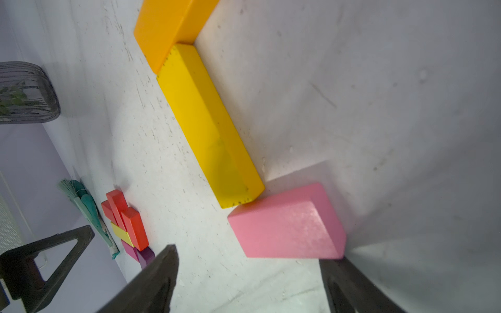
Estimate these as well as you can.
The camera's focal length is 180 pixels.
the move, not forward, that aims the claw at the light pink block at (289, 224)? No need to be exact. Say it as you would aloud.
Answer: Right two centimetres, up two centimetres
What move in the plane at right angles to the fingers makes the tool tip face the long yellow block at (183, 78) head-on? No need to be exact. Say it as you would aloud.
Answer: Left four centimetres, up eight centimetres
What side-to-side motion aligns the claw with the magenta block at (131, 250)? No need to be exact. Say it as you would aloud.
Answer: Left twenty centimetres
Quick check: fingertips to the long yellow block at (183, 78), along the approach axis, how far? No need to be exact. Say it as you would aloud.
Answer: Four centimetres
